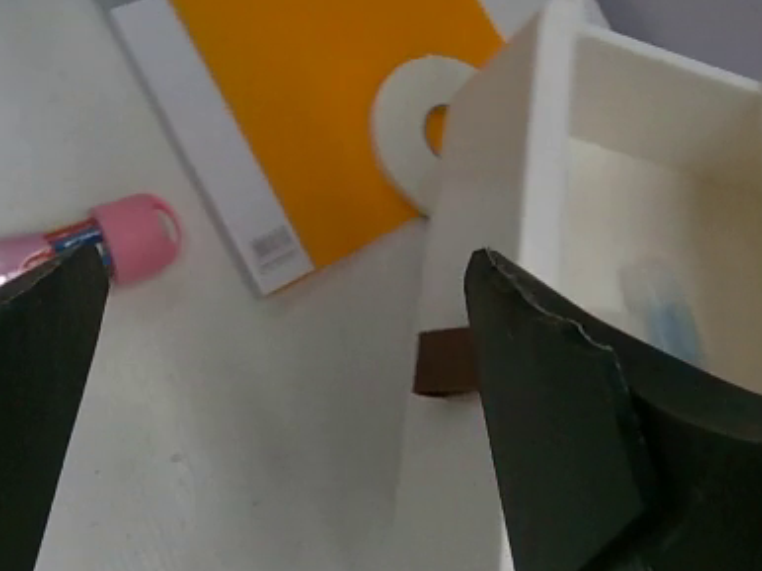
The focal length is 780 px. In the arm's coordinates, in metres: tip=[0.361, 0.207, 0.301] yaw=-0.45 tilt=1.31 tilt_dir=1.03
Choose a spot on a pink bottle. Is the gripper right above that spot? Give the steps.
Pink bottle: pixel (133, 230)
Where the gripper would land: (123, 418)
Gap right in the picture: about -0.008 m
Gap up in the picture: about 0.086 m
Picture right, in the arm's axes = (cos(yaw), sin(yaw)) = (cos(-0.45), sin(-0.45)) = (0.900, -0.435)
Picture up, in the arm's axes = (-sin(yaw), cos(yaw)) = (0.435, 0.900)
Move = gap right * picture right + gap up * picture up = -0.008 * (0.900, -0.435) + 0.086 * (0.435, 0.900) = (0.030, 0.081) m
New position = tip + move = (0.361, 0.207) + (0.030, 0.081) = (0.391, 0.288) m
Distance to move = sqrt(0.030^2 + 0.081^2) = 0.086 m
Lined up (within 0.02 m)? 0.086 >= 0.02, so no
